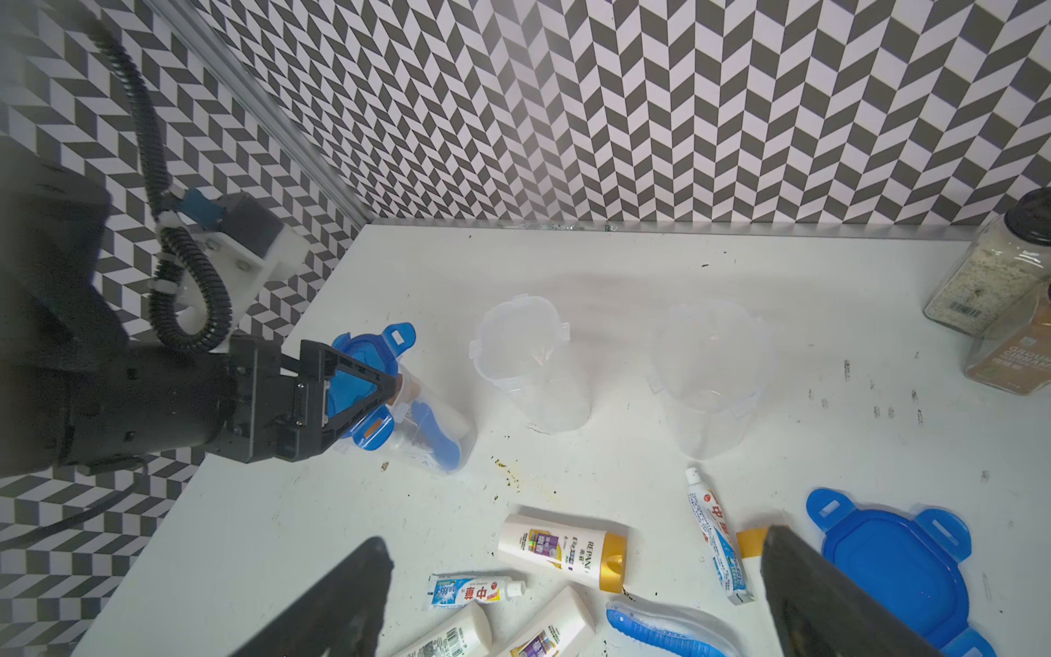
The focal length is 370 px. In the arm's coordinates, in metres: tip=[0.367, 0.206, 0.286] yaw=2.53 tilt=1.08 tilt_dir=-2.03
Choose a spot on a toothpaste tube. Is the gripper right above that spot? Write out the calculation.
Toothpaste tube: at (702, 500)
Spot straight below the gripper: (638, 593)
Error right in the image ≈ 0.064 m
Error up in the image ≈ 0.066 m
Image right, in the arm's axes = (cos(yaw), sin(yaw)) = (cos(2.53), sin(2.53)) = (-0.819, 0.574)
Image up, in the arm's axes = (-sin(yaw), cos(yaw)) = (-0.574, -0.819)
Move = error right × image right + error up × image up = 0.064 × (-0.819, 0.574) + 0.066 × (-0.574, -0.819) = (-0.090, -0.017) m
Goal = tip + move = (0.367, 0.206) + (-0.090, -0.017) = (0.277, 0.189) m
Distance to move = √((-0.090)² + (-0.017)²) = 0.092 m
Lined up (within 0.02 m)? 0.092 ≥ 0.02, so no
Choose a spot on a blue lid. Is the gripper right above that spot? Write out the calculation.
Blue lid: at (899, 555)
Spot straight below the gripper: (638, 593)
Error right in the image ≈ 0.197 m
Error up in the image ≈ 0.024 m
Image right, in the arm's axes = (cos(yaw), sin(yaw)) = (cos(2.53), sin(2.53)) = (-0.819, 0.574)
Image up, in the arm's axes = (-sin(yaw), cos(yaw)) = (-0.574, -0.819)
Move = error right × image right + error up × image up = 0.197 × (-0.819, 0.574) + 0.024 × (-0.574, -0.819) = (-0.175, 0.093) m
Goal = tip + move = (0.367, 0.206) + (-0.175, 0.093) = (0.192, 0.299) m
Distance to move = √((-0.175)² + 0.093²) = 0.198 m
Lined up (within 0.02 m)? 0.198 ≥ 0.02, so no
